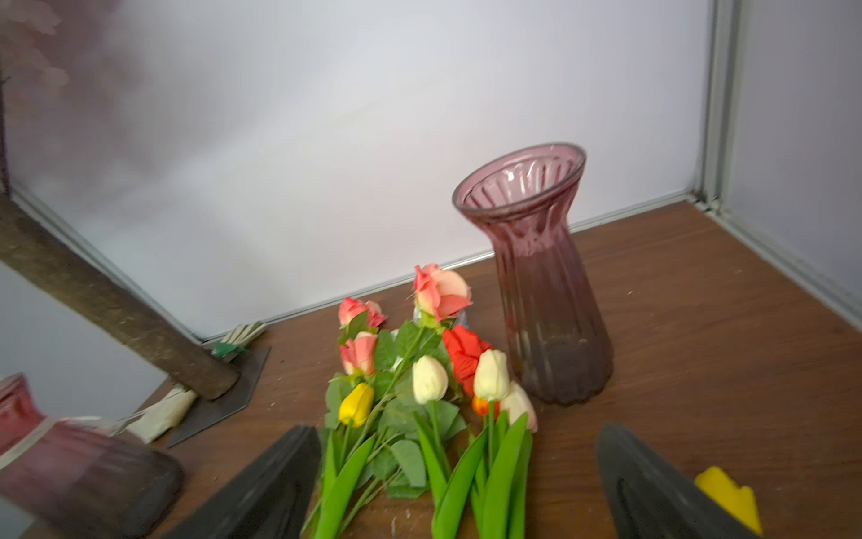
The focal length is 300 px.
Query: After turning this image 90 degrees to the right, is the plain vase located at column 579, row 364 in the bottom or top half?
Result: bottom
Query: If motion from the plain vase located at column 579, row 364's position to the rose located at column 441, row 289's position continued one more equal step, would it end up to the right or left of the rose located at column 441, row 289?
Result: left
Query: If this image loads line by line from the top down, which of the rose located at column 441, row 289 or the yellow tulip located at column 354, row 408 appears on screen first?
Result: the rose
